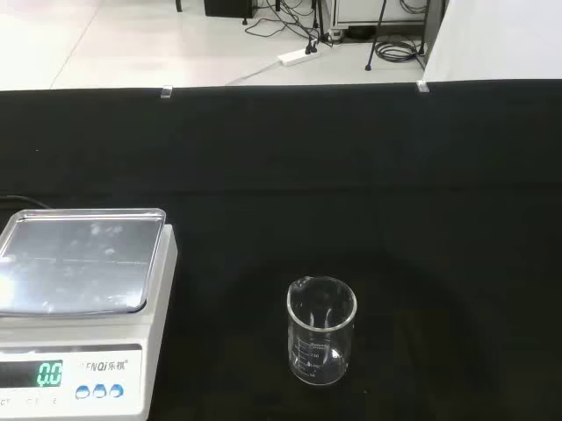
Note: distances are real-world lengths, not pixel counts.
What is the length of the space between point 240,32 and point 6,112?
2.367 meters

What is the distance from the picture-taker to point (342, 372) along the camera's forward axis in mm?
559

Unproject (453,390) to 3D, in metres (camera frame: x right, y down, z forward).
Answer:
(0.173, 0.184, 0.552)

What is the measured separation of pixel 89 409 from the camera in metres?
0.491

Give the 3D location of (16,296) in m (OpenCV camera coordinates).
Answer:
(-0.271, 0.087, 0.549)

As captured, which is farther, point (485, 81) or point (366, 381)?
point (485, 81)

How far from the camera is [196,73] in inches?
108.65

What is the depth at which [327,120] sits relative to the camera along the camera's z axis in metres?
0.952

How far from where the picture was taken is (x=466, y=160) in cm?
86.0

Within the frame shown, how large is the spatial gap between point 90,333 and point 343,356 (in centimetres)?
25.2

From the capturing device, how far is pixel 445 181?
2.682ft

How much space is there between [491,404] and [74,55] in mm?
2887

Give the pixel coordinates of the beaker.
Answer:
[322,330]

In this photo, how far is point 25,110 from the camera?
966 mm

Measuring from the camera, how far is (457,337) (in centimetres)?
60.2

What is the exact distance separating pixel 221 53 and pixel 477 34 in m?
1.436

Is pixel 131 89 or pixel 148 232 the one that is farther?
pixel 131 89

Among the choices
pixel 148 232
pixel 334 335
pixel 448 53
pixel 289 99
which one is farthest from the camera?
pixel 448 53
